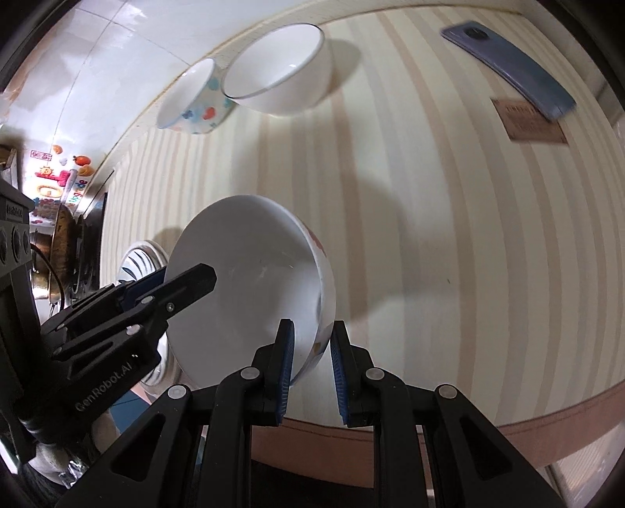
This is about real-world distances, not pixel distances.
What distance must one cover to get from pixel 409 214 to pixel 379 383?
0.415ft

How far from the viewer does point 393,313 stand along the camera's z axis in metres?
0.161

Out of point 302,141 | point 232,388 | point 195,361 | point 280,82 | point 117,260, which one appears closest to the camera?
point 232,388

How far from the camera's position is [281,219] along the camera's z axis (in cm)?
11.8

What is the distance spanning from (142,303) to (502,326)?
216 millimetres

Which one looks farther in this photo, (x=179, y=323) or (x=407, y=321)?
(x=407, y=321)

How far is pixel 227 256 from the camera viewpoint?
0.142 m

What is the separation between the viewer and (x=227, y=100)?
0.229 m

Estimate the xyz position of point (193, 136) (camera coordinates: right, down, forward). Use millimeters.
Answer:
(-162, -179, 273)

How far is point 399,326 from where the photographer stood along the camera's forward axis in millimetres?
158

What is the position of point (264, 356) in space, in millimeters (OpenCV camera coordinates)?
(-17, 35, 87)

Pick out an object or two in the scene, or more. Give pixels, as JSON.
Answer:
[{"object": "pan", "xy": [59, 250]}, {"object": "small brown card", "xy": [529, 121]}, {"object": "blue-grey phone", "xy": [507, 68]}]

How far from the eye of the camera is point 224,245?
0.137 meters

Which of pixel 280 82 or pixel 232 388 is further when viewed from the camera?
pixel 280 82

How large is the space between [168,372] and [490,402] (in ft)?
1.043

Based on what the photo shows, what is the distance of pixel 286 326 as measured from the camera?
10.0 centimetres

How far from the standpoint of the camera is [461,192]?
14.2 centimetres

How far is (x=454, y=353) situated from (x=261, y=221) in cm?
15.4
